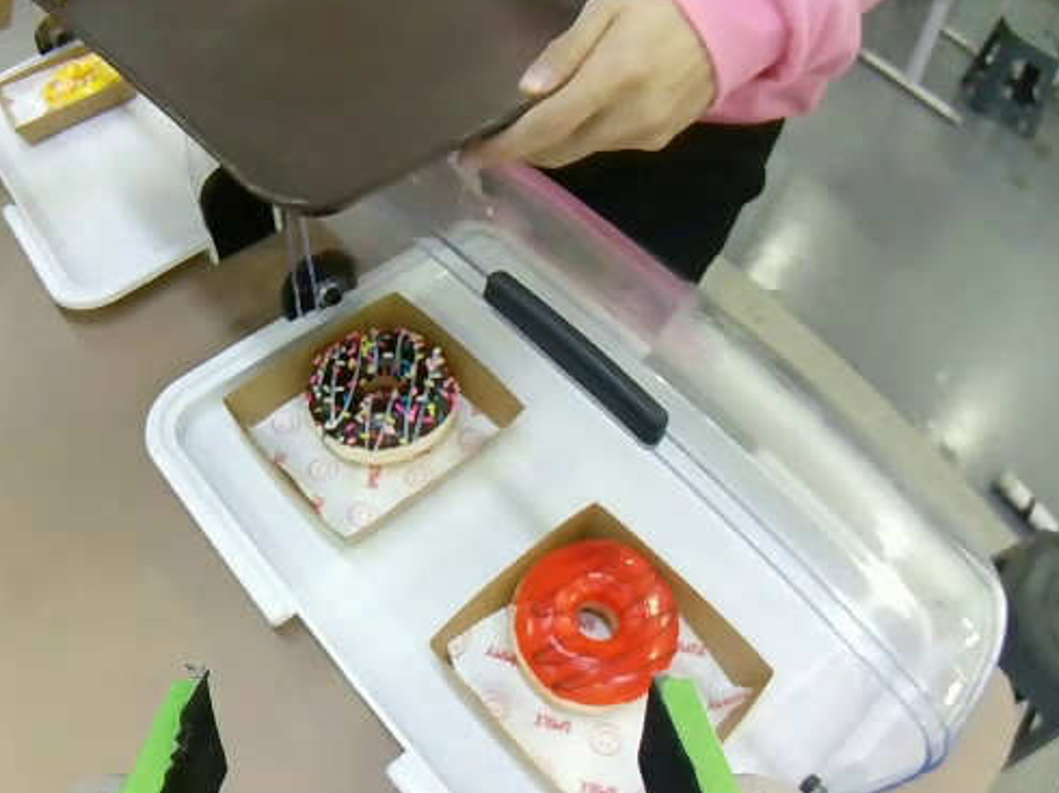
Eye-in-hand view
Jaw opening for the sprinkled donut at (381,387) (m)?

0.089 m

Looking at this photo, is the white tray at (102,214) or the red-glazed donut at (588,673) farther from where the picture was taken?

the white tray

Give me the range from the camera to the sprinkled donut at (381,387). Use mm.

477 mm

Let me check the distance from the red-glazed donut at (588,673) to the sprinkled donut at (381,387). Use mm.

210 mm

